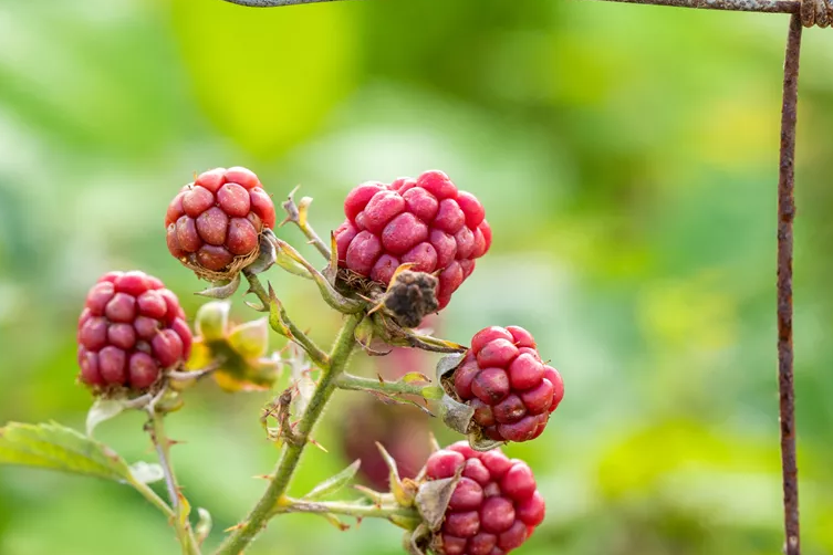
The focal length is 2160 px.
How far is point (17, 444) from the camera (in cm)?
22.7
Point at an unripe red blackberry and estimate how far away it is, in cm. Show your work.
Position in the image: (412, 232)
Endpoints: (336, 232), (491, 230)
Size in the image = sqrt((491 - 336)**2 + (232 - 230)**2) = 155 px
Actual size ~ 1.5 cm
Distance from the camera = focal length * actual size / size in the image = 2160 * 1.5 / 155 = 20.9 cm
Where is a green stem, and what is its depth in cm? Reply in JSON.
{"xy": [297, 443], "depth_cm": 21.1}
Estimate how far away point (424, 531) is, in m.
0.218
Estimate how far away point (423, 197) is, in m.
0.206
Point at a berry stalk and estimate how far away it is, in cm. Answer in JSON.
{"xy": [175, 494], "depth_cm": 21.6}
